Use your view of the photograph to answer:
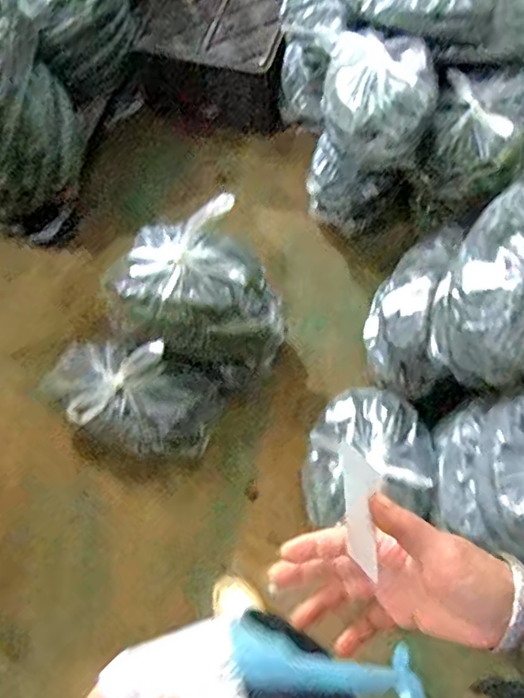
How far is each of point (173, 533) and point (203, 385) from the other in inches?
13.21

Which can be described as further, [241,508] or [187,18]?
[187,18]

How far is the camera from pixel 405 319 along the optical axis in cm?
124.9

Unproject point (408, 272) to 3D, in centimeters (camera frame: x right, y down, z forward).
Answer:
(32.3, -16.7, 130.0)

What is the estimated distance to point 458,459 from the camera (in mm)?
1103

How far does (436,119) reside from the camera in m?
1.208

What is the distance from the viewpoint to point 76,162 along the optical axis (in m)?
1.496

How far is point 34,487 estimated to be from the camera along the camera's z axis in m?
1.381

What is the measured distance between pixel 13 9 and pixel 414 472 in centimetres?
125.9

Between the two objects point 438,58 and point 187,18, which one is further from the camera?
point 187,18

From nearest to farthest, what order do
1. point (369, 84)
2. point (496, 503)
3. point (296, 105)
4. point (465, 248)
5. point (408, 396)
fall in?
1. point (496, 503)
2. point (465, 248)
3. point (369, 84)
4. point (408, 396)
5. point (296, 105)

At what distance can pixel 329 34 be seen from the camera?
132.9 cm

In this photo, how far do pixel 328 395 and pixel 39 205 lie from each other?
32.75 inches

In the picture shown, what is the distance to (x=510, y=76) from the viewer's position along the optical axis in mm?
1246

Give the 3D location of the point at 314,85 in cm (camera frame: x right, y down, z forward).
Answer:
(13.7, -67.5, 154.4)

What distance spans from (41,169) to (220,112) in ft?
1.726

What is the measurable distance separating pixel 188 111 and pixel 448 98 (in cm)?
70.9

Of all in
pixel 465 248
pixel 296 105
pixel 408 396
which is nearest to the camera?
pixel 465 248

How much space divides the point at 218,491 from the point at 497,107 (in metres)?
1.008

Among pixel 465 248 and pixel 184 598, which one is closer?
pixel 465 248

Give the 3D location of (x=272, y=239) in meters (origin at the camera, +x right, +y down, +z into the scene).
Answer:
(0.030, -0.295, 1.613)

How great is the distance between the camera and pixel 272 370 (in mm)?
1397

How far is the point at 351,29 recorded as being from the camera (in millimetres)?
1313
